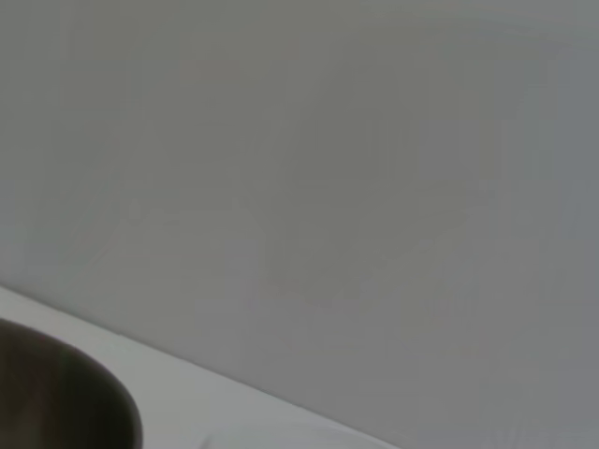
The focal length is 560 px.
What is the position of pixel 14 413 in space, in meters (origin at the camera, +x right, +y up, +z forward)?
(-0.117, -0.076, 0.231)

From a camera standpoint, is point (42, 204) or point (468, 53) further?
point (42, 204)

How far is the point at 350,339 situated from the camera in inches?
16.34

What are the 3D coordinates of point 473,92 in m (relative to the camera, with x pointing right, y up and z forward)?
(0.108, 0.086, 0.368)

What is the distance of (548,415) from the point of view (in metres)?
0.370

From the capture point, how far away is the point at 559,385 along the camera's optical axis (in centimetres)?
36.6

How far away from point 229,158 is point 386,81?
132 mm

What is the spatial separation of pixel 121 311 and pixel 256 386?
0.140m

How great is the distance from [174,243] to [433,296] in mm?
212

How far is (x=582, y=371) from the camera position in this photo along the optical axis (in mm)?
361

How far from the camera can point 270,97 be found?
0.420m

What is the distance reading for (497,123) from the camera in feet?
1.196

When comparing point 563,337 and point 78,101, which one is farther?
point 78,101

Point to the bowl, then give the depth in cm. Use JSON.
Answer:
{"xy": [55, 397], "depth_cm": 22.4}

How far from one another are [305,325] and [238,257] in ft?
0.246

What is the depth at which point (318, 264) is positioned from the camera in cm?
41.9

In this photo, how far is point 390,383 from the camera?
1.334 ft
